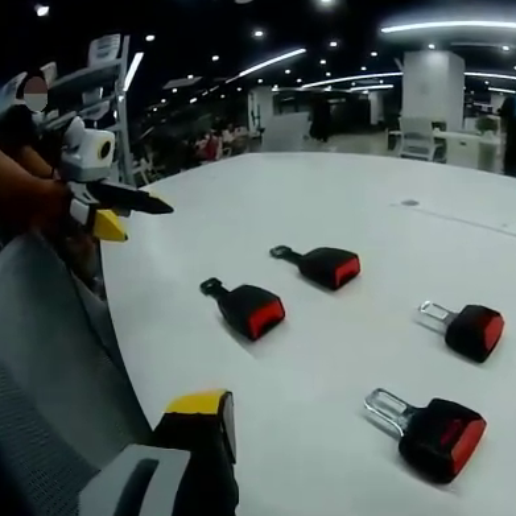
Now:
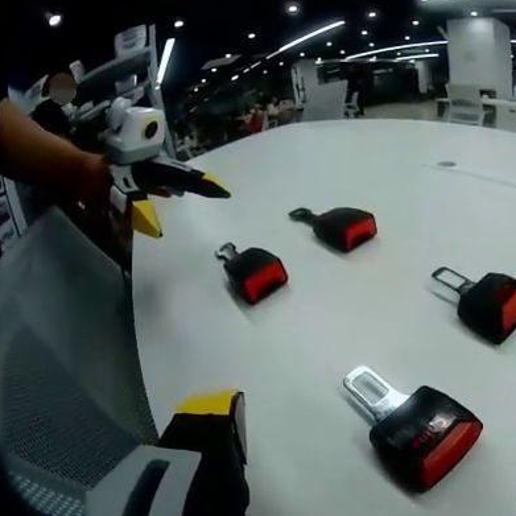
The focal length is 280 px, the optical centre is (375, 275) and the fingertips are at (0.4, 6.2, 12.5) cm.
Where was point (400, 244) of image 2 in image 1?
[381, 282]
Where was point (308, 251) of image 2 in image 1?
[296, 288]
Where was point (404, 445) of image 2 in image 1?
[433, 445]
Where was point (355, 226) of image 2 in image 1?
[342, 265]
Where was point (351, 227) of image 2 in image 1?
[339, 266]
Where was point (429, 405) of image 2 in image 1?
[445, 412]
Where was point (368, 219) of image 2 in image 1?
[353, 259]
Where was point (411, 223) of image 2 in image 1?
[387, 262]
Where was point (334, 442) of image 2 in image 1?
[362, 456]
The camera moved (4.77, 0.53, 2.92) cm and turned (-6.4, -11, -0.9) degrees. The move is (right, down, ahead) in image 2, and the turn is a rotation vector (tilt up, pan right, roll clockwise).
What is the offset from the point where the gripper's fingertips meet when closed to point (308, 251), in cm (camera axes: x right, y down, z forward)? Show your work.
Same point in image 1: (296, 288)
Lens distortion: small
Without the rotation = (296, 288) rotated by (6.4, 11, 0.9) degrees = (352, 256)
Shift in x = 352 - 308 = 44 px
Pixels from centre = 352 - 375 = -23 px
Depth = (focal length * move right - pixels from centre * move ahead) / shift = (280 * 4.77 - (-23) * 2.92) / 44 = (1335.6 - (-67.16)) / 44 = 1402.76 / 44 = 31.9 cm
Right of the camera ≈ -7.9 cm
Down from the camera ≈ -2.8 cm
Offset = (right, down, depth) - fingertips = (-7.9, -2.8, 31.9) - (0.4, 6.2, 12.5) = (-8.3, -9.0, 19.4) cm
Would the fingertips close on that exact spot? no
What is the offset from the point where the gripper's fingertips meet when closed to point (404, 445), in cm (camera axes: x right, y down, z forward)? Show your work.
Same point in image 1: (433, 445)
Lens distortion: too large to triangulate
Estimated depth ≈ 11.9 cm
Right of the camera ≈ 1.4 cm
Down from the camera ≈ 8.4 cm
Offset = (right, down, depth) - fingertips = (1.4, 8.4, 11.9) - (0.4, 6.2, 12.5) = (1.0, 2.2, -0.6) cm
Would the fingertips close on that exact spot? no
